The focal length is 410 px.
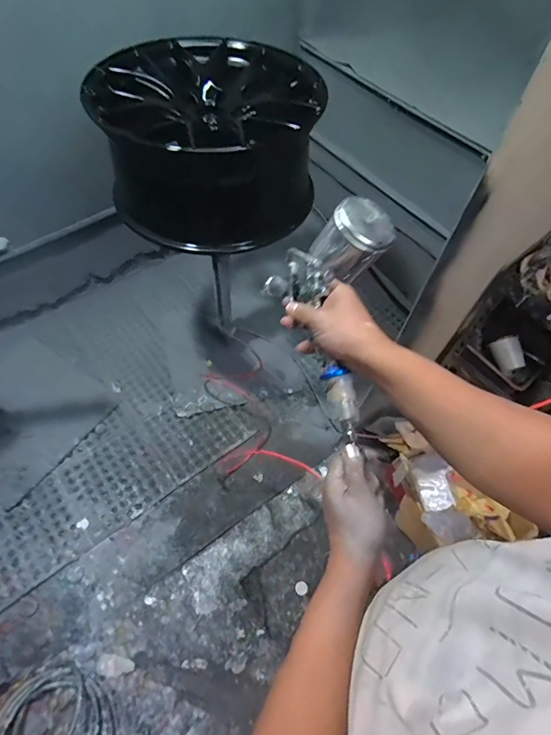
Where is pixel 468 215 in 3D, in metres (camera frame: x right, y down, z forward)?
(0.356, -0.281, 0.751)

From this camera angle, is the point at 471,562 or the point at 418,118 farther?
the point at 418,118

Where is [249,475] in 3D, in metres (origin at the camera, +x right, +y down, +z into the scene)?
(-0.098, 0.407, 1.536)

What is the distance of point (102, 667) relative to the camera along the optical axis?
1176 millimetres

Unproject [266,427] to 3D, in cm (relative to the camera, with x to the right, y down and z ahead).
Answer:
(-3.5, 23.8, 162.3)

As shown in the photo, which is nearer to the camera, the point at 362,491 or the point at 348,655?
the point at 348,655

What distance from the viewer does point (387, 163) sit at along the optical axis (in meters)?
1.616

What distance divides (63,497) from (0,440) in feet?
1.258

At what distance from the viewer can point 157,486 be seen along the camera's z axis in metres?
1.461

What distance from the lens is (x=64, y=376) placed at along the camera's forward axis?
70.14 inches

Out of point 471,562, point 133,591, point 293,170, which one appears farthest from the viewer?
point 133,591

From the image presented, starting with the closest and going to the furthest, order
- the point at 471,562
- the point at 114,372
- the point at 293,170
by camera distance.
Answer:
the point at 471,562, the point at 293,170, the point at 114,372

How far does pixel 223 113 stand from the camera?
3.049 ft

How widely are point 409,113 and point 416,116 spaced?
0.109 feet

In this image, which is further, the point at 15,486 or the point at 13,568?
the point at 15,486

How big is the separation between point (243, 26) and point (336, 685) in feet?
7.031

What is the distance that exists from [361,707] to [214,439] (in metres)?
1.285

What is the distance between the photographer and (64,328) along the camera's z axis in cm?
192.7

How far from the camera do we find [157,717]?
1.114 meters

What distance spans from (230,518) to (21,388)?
1160 mm

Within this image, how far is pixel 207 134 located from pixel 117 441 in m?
1.131

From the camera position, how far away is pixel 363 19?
5.355 ft

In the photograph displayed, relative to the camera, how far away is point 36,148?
5.666ft
